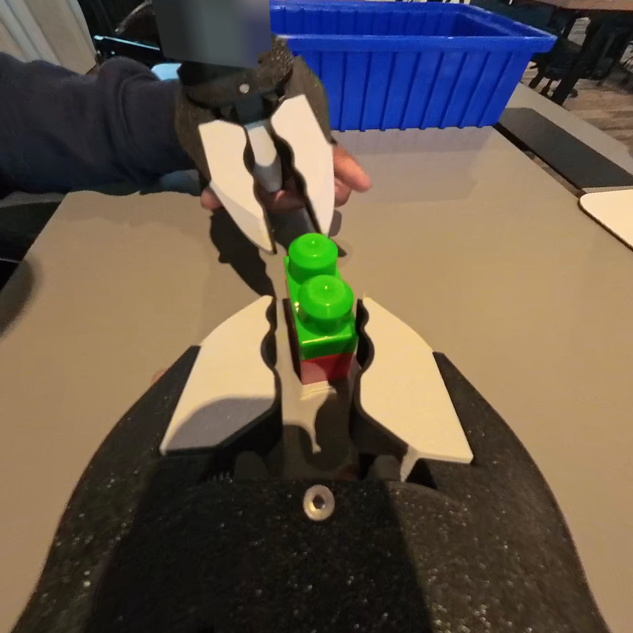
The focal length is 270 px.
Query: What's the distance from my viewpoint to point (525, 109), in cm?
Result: Depth: 47.0 centimeters.
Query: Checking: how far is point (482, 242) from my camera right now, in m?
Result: 0.266 meters, roughly.
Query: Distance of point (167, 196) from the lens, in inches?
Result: About 11.6 inches from the camera.
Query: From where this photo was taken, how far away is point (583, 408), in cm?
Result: Point (583, 408) sits about 17.4 centimeters away.
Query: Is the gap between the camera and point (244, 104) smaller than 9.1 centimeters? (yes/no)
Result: no
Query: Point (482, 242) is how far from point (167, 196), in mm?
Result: Around 337 millimeters.
